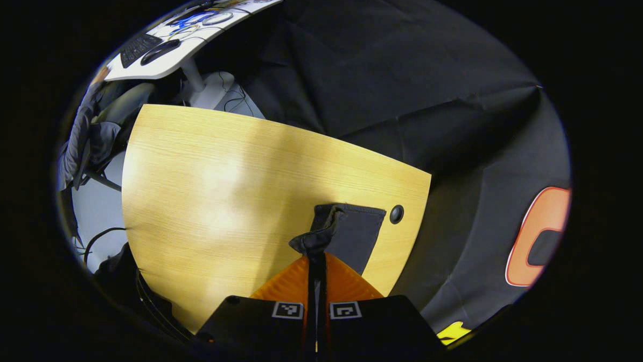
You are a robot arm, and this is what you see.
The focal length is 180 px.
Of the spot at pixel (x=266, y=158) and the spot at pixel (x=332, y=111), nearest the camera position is the spot at pixel (x=266, y=158).
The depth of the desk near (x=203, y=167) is 232 mm.
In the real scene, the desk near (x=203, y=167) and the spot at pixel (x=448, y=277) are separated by 659 mm, point to point.
